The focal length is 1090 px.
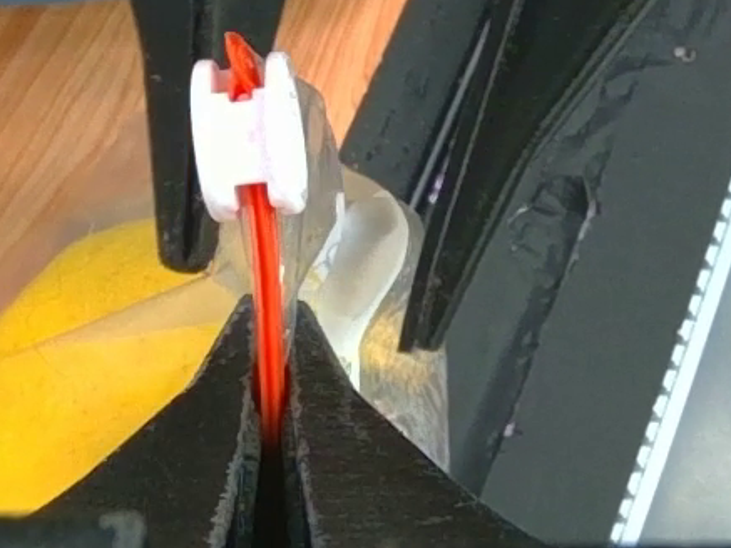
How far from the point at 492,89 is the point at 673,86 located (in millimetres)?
353

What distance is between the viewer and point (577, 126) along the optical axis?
443mm

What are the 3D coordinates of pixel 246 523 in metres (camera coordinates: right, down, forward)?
(-0.009, 0.018, 0.079)

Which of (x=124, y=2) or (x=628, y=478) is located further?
(x=628, y=478)

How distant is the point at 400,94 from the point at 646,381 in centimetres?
14.9

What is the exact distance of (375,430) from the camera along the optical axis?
102 mm

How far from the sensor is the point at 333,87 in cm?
41.4

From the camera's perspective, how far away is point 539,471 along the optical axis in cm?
42.1

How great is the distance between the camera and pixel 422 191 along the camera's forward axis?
42.2 centimetres

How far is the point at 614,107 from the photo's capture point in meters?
0.448

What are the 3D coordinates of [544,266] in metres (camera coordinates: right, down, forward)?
(0.068, -0.004, 0.430)

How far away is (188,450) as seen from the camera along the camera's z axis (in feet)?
0.311

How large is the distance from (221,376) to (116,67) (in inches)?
11.59

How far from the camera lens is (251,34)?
0.476ft

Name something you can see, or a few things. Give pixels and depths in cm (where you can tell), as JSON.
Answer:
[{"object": "white slider", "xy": [245, 124], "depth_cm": 11.7}, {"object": "zip-top bag", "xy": [362, 259]}]

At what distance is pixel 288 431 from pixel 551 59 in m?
0.052
